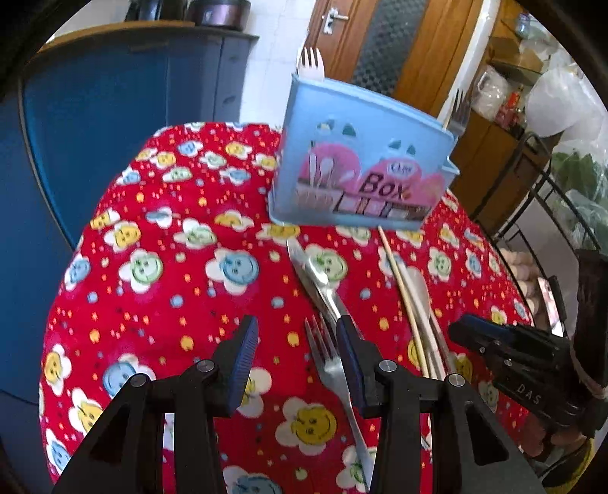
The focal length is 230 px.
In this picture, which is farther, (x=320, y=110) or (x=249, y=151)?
(x=249, y=151)

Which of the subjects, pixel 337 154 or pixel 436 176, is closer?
pixel 337 154

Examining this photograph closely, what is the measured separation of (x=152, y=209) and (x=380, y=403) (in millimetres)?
252

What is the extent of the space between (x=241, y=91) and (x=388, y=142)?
4.415ft

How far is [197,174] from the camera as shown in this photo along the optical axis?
26.0cm

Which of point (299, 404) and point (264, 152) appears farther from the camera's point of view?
point (264, 152)

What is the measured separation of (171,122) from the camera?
598 mm

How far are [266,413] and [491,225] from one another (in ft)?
3.114

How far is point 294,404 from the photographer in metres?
0.127

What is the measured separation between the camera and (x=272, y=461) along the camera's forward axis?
101 millimetres

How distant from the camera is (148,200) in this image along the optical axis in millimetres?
214

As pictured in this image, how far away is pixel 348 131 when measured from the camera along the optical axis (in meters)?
0.159

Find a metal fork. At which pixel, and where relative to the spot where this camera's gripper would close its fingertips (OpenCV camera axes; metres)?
[326,357], offset (0.019, 0.033, 0.022)

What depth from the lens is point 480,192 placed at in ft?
2.432

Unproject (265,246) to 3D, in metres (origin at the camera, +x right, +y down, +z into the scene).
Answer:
(-0.028, -0.011, 0.190)

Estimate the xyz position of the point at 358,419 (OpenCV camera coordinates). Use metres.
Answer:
(0.039, 0.105, 0.127)

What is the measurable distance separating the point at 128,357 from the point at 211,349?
61 millimetres

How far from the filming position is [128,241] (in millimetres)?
171
